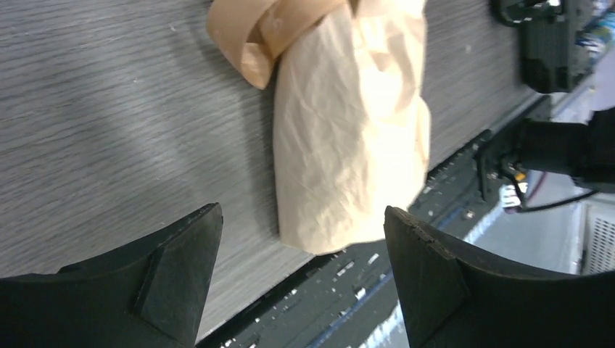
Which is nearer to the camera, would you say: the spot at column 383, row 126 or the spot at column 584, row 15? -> The spot at column 383, row 126.
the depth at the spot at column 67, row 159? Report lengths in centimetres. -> Around 14.2 centimetres.
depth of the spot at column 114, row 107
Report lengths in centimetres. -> Around 14.9 centimetres.
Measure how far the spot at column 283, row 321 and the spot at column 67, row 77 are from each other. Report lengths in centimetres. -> Around 20.4 centimetres.
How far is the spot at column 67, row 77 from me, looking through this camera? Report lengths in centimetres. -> Around 13.7 centimetres.
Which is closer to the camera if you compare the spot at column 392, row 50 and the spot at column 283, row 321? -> The spot at column 392, row 50.
